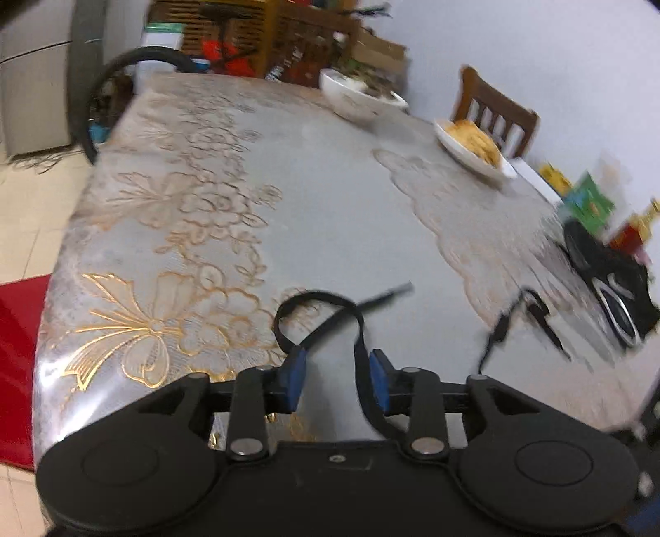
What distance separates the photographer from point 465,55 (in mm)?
1148

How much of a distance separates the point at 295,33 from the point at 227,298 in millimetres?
1132

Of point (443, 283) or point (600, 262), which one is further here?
point (600, 262)

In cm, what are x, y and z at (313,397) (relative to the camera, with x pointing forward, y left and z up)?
(15.7, 1.3, -6.1)

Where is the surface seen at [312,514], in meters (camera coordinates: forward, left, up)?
(0.041, 0.004, -0.039)

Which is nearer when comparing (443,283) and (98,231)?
(98,231)

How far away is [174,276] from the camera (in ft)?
0.556

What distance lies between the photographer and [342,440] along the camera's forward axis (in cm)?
14.6

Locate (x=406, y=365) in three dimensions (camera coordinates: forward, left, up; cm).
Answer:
(19.2, -4.5, -5.3)

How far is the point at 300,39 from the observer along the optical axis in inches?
34.44

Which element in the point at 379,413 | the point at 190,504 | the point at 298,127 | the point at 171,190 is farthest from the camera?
the point at 298,127

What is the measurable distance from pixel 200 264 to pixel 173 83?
389mm

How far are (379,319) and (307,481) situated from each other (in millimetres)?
163

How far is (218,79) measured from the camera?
16.18 inches

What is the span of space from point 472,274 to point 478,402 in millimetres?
237

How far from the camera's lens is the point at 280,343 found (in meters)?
0.170

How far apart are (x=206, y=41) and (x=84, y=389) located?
194.2 centimetres

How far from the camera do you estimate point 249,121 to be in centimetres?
33.4

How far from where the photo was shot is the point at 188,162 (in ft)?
0.796

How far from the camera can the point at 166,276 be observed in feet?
0.548

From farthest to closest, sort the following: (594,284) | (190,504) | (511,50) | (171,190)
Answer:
(511,50) → (594,284) → (171,190) → (190,504)

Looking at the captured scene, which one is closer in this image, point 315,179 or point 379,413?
point 379,413

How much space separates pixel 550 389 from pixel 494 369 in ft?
0.262
